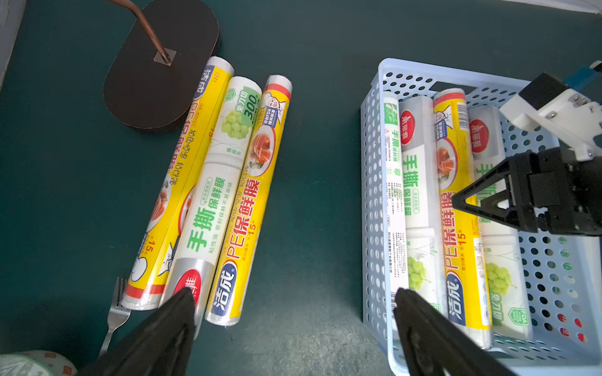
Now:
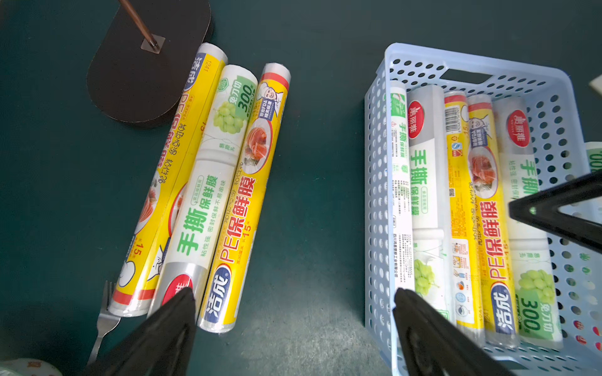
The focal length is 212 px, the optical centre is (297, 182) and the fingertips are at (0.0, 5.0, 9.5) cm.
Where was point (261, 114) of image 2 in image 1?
[266, 122]
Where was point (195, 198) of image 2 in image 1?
[204, 198]
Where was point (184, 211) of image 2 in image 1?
[194, 210]
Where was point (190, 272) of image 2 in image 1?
[199, 267]
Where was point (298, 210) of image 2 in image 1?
[299, 211]
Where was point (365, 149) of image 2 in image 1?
[361, 154]
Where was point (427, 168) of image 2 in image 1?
[418, 171]
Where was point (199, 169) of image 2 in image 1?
[208, 172]
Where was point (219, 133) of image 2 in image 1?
[226, 138]
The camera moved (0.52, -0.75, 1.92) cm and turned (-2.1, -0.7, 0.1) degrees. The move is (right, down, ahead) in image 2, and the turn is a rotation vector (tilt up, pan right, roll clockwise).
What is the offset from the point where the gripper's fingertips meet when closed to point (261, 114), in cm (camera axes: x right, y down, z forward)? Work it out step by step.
Same point in image 1: (266, 122)
Lens distortion: small
Corrected for the turn = (266, 122) rotated by (2.1, 0.7, -0.1) degrees = (268, 114)
Shift in x = 268 − 261 = 7 px, too small to triangulate
Estimated depth ≈ 26.4 cm
Right of the camera ≈ -4.5 cm
Down from the camera ≈ -7.9 cm
Offset = (right, down, depth) − fingertips = (-4.5, -7.9, 26.4) − (0.0, 5.0, 9.5) = (-4.5, -12.9, 16.9) cm
Between the fingers? no
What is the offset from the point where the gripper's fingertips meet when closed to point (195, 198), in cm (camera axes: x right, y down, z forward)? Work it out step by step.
Same point in image 1: (204, 198)
Lens distortion: small
Corrected for the turn = (204, 198) rotated by (2.1, 0.7, -0.1) degrees = (207, 190)
Shift in x = 207 − 195 = 12 px
Pixels from centre = 207 − 297 = -90 px
Depth = (focal length × move right − pixels from centre × move ahead) / shift = (212 × 0.52 − (-90) × 1.92) / 12 = (110.24 − (-172.8)) / 12 = 283.04 / 12 = 23.6 cm
Right of the camera = (x − centre x) × depth / focal length = (195 − 297) × 23.6 / 212 = -11.4 cm
Down from the camera = (y − centre y) × depth / focal length = (198 − 182) × 23.6 / 212 = 1.8 cm
Offset = (right, down, depth) − fingertips = (-11.4, 1.8, 23.6) − (0.0, 5.0, 9.5) = (-11.4, -3.2, 14.1) cm
Between the fingers? no
